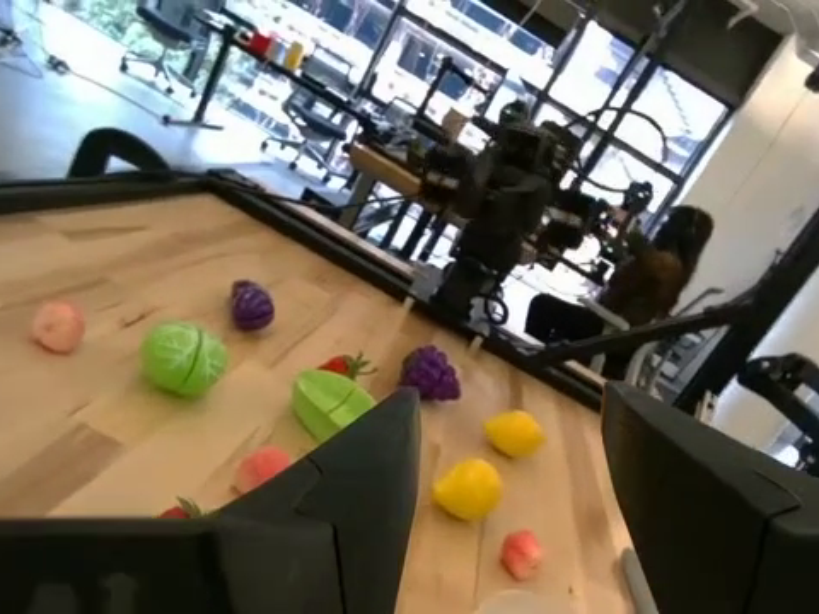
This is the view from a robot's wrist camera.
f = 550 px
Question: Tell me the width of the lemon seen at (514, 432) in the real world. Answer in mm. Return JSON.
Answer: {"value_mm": 47}

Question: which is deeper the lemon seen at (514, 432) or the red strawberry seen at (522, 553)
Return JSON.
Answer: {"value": "lemon"}

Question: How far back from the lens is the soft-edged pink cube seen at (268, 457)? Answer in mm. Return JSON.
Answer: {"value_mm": 320}

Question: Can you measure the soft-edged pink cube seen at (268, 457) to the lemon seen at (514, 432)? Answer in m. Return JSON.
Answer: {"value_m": 0.260}

